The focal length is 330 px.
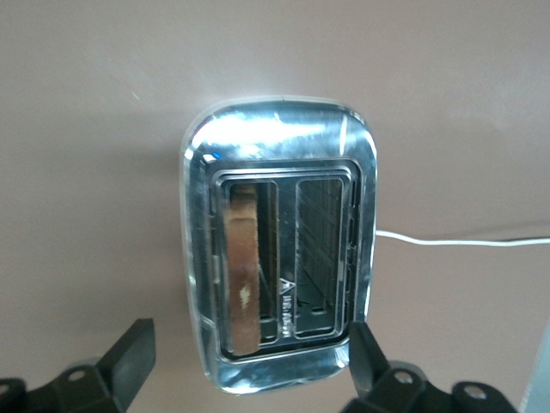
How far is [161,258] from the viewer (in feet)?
1.408

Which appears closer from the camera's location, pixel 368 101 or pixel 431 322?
pixel 368 101

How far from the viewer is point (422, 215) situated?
500mm

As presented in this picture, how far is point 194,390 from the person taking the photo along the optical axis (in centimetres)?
49.5

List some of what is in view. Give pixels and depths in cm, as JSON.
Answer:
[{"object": "bread", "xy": [241, 267], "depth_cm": 22.4}]

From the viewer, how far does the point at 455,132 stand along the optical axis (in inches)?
18.74

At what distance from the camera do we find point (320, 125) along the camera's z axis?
9.54 inches

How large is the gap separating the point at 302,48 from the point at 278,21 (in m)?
0.041

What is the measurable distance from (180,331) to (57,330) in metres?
0.154

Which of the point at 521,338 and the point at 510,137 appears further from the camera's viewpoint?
the point at 521,338

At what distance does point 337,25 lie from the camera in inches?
15.83

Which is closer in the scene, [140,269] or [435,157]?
[140,269]

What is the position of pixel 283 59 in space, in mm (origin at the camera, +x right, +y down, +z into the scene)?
(7, -178, 398)

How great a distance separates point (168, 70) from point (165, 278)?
0.256m

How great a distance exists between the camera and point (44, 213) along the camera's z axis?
384 millimetres

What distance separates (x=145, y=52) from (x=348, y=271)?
0.316 m

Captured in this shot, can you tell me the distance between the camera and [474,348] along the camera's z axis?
60.1cm

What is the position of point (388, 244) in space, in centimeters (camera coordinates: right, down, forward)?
(16.8, 5.6, 50.1)
